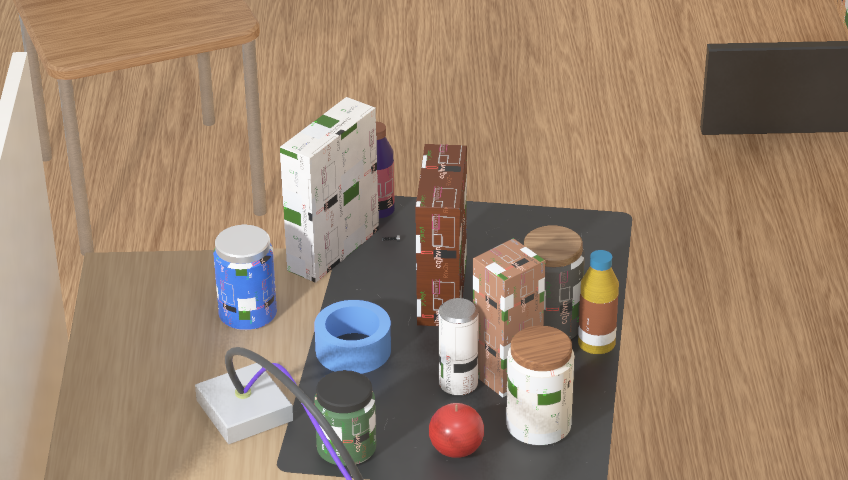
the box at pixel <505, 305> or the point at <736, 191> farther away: point at <736, 191>
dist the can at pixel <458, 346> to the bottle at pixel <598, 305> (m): 0.21
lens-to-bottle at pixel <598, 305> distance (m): 2.84
